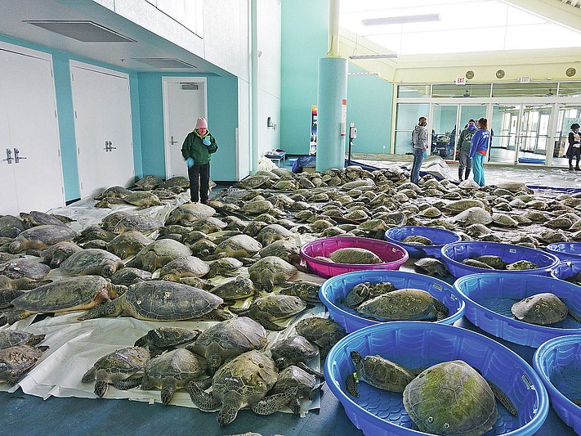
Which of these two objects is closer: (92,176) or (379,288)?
(379,288)

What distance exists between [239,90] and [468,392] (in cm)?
884

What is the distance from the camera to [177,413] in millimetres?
2191

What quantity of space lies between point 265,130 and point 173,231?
9.04 metres

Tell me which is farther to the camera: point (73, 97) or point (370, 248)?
point (73, 97)

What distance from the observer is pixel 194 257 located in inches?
164

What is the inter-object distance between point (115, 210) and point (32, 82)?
2195mm

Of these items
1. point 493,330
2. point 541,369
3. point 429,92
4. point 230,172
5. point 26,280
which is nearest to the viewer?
point 541,369

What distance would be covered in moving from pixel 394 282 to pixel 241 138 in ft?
23.8

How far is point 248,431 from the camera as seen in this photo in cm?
207

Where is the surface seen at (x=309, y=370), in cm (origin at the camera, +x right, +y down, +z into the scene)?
(11, 88, 243)

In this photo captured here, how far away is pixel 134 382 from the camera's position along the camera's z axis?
236cm

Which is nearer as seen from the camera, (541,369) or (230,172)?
(541,369)

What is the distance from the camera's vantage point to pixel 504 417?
2.04m

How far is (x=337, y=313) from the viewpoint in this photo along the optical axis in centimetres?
285

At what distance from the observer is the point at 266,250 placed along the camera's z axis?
4482 mm

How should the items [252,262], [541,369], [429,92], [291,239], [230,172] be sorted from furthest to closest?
[429,92]
[230,172]
[291,239]
[252,262]
[541,369]

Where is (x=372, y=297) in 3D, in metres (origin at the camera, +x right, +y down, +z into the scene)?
(0.62, 0.60, 3.14)

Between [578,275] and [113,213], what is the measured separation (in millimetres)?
5572

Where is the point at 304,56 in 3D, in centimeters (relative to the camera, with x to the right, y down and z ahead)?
(57, -650, 1694)

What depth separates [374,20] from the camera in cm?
1351

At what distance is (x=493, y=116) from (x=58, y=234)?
15369 mm

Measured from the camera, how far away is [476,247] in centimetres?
439
